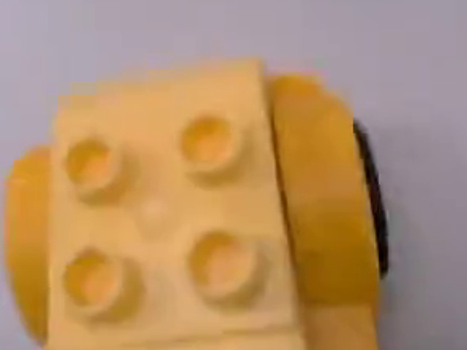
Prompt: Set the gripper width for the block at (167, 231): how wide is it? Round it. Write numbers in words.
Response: three centimetres

